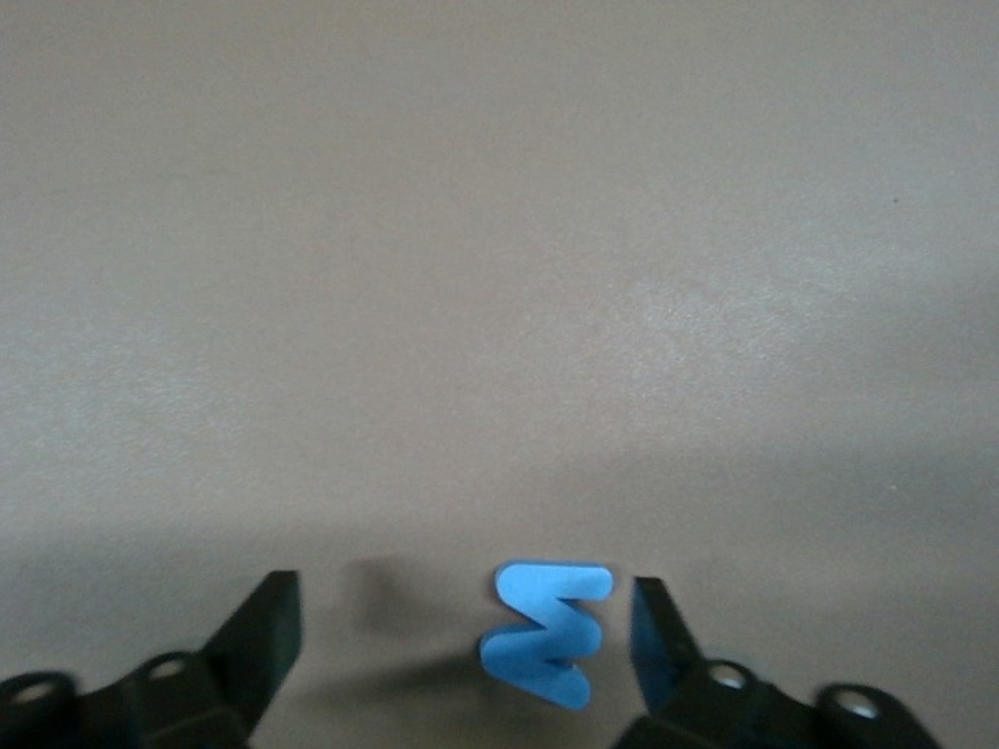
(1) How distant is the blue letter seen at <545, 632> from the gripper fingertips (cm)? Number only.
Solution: 2.2
